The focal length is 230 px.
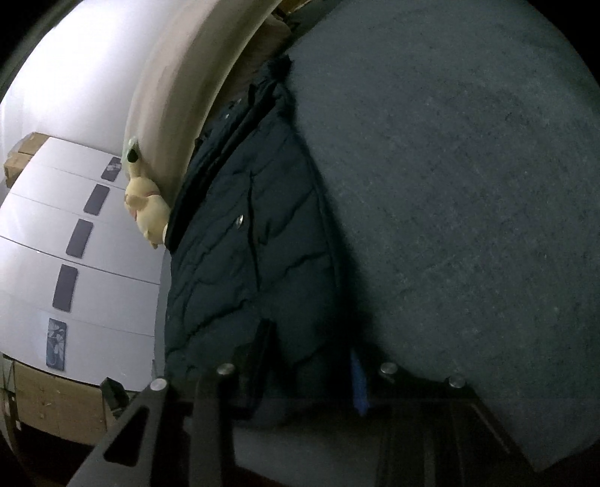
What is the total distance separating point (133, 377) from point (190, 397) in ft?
5.064

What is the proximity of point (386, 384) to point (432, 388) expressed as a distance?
1.9 centimetres

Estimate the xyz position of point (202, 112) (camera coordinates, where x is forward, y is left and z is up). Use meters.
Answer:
(0.569, 0.328, 0.471)

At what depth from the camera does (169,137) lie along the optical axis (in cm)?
60.1

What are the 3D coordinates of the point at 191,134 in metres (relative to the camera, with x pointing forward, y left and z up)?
(0.625, 0.387, 0.427)

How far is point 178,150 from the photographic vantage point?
658 millimetres

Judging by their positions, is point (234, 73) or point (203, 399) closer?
point (203, 399)

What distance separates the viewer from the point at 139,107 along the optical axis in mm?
543

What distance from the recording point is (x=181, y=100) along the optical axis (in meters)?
0.502

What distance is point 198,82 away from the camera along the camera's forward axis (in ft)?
1.543

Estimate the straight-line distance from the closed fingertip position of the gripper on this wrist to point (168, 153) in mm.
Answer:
836

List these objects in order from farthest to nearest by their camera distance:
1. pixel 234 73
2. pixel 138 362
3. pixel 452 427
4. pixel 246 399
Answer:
pixel 138 362 → pixel 234 73 → pixel 246 399 → pixel 452 427

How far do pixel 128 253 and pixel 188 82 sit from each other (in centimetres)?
136.2

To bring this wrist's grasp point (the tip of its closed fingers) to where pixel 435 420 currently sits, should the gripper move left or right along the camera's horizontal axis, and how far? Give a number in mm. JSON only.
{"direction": "right", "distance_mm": 42}

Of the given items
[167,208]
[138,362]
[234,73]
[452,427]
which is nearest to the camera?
[452,427]

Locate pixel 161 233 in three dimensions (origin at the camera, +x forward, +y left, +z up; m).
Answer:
(0.714, 0.525, 0.099)

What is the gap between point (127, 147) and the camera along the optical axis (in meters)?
0.695

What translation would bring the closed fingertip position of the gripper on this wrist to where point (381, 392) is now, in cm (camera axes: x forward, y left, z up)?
(-6.0, -2.6, -1.0)

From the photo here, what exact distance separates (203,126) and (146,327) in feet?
4.234

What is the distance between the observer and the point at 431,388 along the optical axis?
0.067m

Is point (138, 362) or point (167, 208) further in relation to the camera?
point (138, 362)

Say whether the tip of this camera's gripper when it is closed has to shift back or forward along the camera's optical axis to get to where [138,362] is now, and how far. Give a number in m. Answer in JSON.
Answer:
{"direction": "forward", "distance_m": 0.938}

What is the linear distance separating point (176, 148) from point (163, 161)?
8.3cm

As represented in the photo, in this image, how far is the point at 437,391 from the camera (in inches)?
2.56

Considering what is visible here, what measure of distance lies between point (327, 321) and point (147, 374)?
1561mm

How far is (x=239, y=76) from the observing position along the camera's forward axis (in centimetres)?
51.8

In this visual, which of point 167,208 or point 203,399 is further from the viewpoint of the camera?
point 167,208
